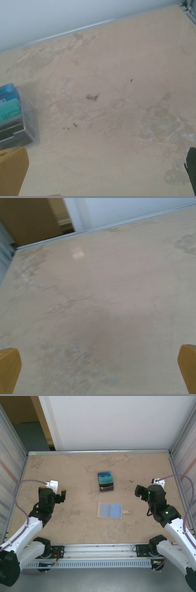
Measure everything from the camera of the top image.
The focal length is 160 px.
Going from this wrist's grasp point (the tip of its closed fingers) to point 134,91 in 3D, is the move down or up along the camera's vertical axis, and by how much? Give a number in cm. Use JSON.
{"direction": "up", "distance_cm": 4.8}

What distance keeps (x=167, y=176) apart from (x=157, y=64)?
0.809 ft

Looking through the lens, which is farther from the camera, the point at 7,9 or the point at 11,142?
the point at 7,9

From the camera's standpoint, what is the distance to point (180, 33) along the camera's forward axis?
42.4 centimetres

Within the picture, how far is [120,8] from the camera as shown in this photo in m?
0.579

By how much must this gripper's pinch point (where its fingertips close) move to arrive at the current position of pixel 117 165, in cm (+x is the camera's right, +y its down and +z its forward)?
(2.9, 8.6, 18.8)

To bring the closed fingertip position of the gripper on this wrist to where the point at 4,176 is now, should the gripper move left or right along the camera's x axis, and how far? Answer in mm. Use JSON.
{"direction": "left", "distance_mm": 49}

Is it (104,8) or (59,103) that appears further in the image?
(104,8)

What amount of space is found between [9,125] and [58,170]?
0.417ft

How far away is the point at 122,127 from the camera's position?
31.8 cm

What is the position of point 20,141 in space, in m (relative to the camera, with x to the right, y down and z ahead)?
(-0.156, 0.088, 0.330)

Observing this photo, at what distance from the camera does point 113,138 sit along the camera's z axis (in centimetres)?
31.0

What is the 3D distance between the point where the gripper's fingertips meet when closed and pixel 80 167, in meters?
0.225

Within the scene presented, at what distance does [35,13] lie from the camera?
55.6cm

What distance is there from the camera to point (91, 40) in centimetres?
49.0

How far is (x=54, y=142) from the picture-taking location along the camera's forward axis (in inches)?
13.15

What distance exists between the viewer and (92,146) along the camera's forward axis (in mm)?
311

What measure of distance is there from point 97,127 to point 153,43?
27.3cm

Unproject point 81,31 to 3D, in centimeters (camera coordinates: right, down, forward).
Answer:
(-5.2, -21.6, 52.5)

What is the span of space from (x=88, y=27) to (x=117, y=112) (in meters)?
0.341

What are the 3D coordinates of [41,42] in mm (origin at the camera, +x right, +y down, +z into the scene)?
(-185, -183, 540)

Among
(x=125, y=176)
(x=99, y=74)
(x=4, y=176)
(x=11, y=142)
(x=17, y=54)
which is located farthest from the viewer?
(x=17, y=54)

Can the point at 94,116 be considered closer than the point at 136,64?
Yes

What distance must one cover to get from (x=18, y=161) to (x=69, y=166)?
232 mm

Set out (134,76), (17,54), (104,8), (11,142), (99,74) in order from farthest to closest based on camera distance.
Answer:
(104,8) → (17,54) → (99,74) → (134,76) → (11,142)

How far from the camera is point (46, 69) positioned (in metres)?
0.462

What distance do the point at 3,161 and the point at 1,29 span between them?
2.141 feet
